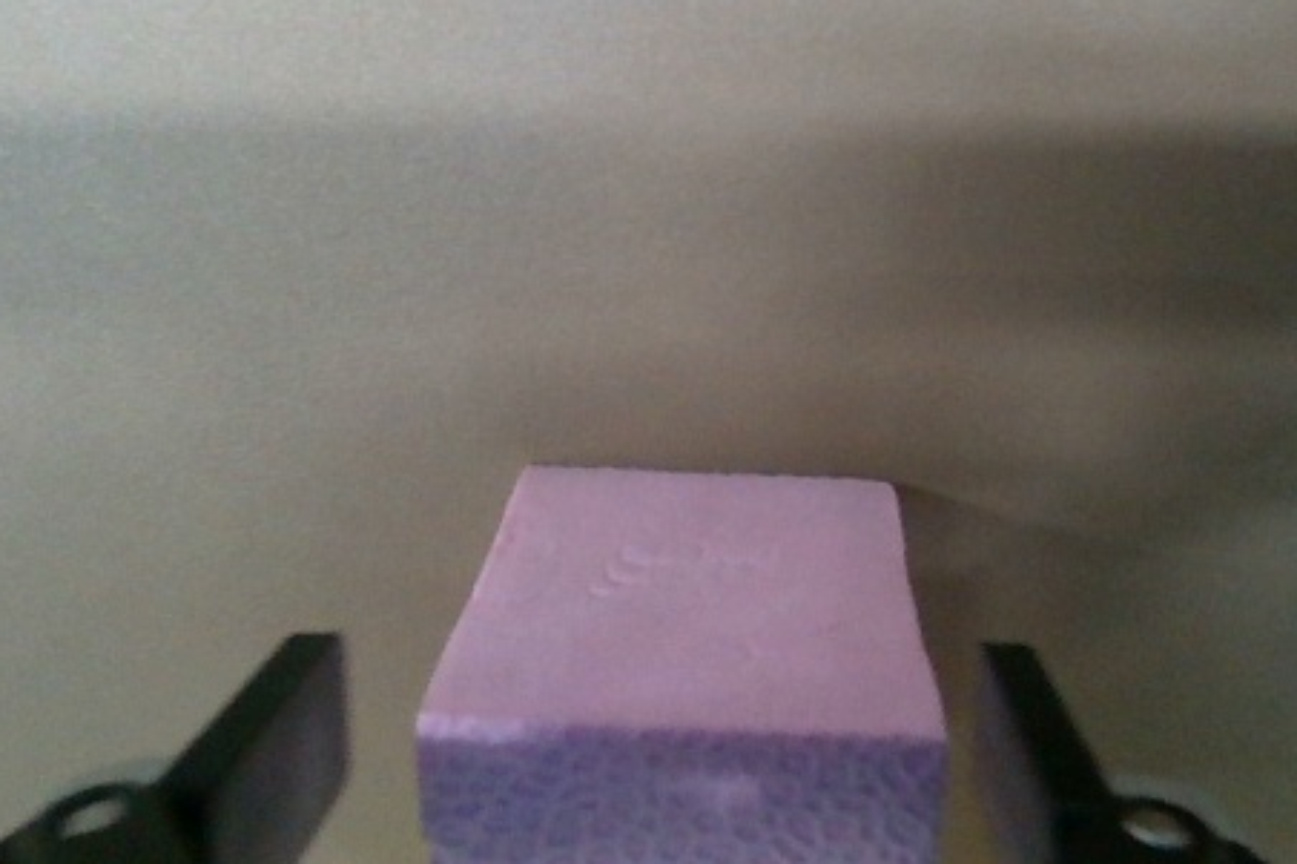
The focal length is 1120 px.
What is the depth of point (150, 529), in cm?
18.2
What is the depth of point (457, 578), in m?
0.183
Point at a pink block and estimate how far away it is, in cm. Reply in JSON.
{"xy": [675, 690], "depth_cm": 12.5}
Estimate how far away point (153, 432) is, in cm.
17.7
